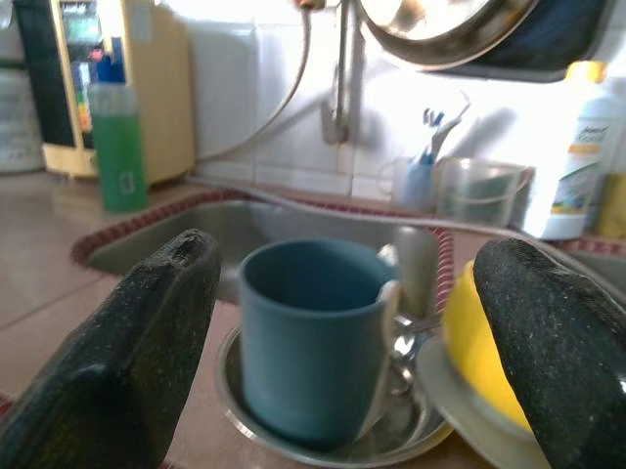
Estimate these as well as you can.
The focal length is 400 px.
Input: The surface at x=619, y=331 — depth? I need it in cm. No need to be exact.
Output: Around 6 cm
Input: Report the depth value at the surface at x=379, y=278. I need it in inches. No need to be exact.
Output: Around 9 in
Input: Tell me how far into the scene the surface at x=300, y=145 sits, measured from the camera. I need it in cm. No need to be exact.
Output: Around 70 cm
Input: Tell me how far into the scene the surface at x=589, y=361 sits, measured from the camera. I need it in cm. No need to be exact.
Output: Around 6 cm
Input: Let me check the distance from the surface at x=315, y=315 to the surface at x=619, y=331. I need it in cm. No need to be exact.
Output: Around 11 cm
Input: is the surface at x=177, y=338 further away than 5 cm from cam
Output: Yes
